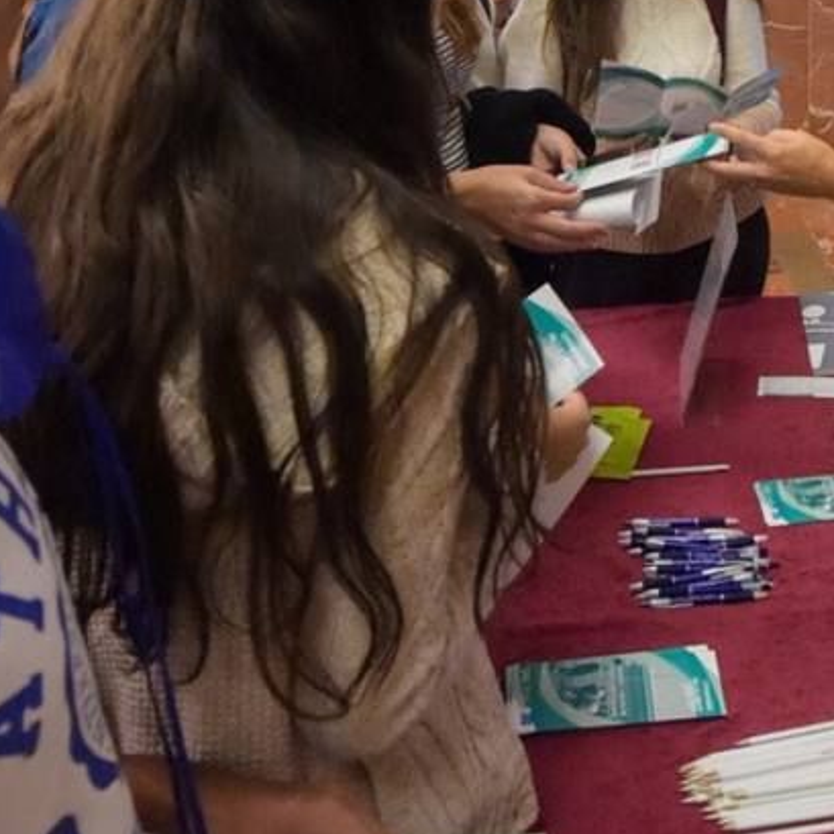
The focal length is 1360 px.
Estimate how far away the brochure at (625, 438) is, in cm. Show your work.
Opposite edges: (621, 405), (621, 480)
True size across the line of sight ≈ 9.8 cm
Apparent size = 480 − 405 = 75 px
Depth = focal length × true size / apparent size = 1360 × 9.8 / 75 = 177.7 cm
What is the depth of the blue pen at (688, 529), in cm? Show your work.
Opposite edges: (619, 534), (739, 523)
True size across the line of sight ≈ 13.8 cm
Apparent size = √((739 − 619)² + (534 − 523)²) = 121 px
Depth = focal length × true size / apparent size = 1360 × 13.8 / 121 = 155.1 cm
